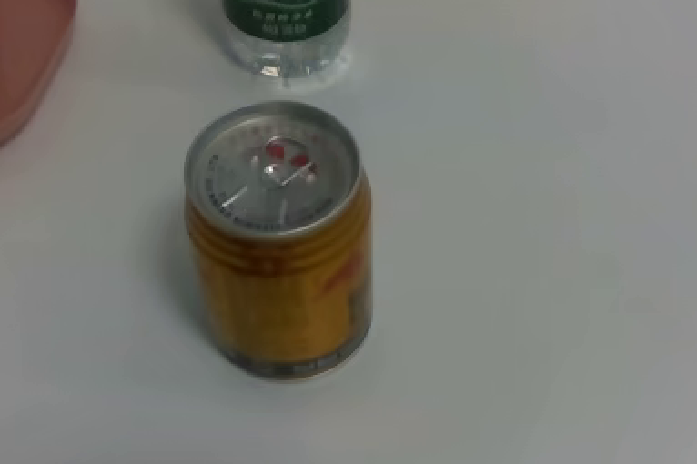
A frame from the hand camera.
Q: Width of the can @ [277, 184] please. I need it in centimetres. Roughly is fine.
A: 6
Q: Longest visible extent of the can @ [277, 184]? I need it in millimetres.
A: 103
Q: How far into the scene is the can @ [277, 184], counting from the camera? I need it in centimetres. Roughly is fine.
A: 37
